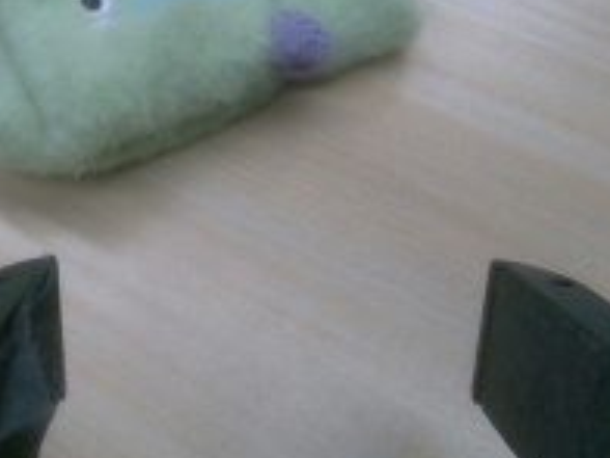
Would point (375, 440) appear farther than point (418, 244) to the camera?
No

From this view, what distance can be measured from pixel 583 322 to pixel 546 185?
0.08 meters

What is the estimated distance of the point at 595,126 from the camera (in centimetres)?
16.7

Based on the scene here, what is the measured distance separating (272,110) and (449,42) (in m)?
0.05

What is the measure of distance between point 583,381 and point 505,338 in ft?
0.06

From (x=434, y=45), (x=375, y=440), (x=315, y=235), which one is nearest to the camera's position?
(x=375, y=440)

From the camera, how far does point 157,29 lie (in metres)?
0.14

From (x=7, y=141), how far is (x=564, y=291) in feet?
0.36

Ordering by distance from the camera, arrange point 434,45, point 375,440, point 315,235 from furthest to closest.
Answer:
point 434,45 > point 315,235 > point 375,440

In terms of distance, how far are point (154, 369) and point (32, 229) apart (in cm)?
4.4

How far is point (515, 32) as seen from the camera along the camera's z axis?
7.15 inches

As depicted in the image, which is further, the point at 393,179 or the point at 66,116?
the point at 393,179

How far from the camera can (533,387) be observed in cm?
8.9

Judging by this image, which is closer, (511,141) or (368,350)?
(368,350)

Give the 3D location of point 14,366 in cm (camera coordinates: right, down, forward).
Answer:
(-3.3, 1.5, 7.2)

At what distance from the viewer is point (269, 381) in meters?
0.13

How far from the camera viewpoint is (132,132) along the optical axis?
140 millimetres

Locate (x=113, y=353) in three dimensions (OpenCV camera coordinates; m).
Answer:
(-0.039, 0.025, 0.132)

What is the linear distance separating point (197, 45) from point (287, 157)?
1.29 inches

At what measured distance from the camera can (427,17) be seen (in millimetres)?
183

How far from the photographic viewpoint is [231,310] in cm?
13.8

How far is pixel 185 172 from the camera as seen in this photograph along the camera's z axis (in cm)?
15.5

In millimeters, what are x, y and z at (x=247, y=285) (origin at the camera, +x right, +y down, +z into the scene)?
(-12, 12, 141)
